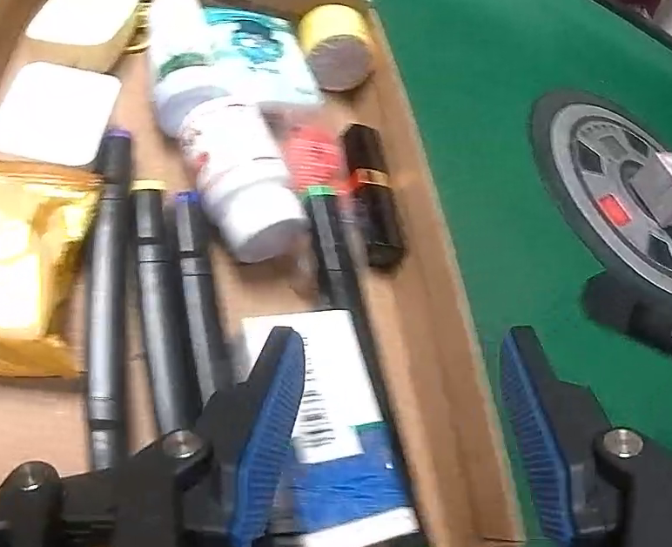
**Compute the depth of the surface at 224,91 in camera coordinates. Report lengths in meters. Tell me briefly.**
The camera is 0.21 meters from the surface at 224,91.

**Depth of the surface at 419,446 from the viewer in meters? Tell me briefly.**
The depth is 0.20 meters.

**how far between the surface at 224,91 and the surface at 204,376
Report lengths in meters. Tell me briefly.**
About 0.11 meters, straight-line.

